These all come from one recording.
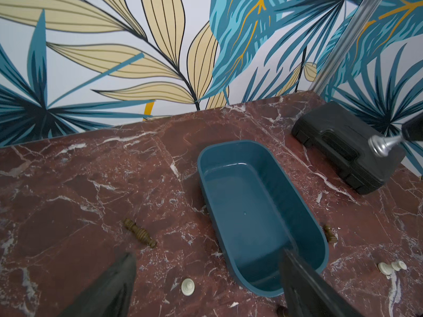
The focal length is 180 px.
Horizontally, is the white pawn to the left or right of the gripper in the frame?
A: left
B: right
B
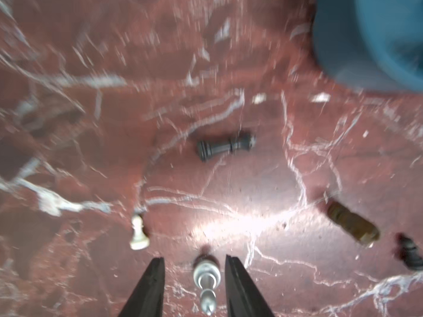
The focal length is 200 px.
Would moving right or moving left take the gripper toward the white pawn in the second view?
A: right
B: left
B
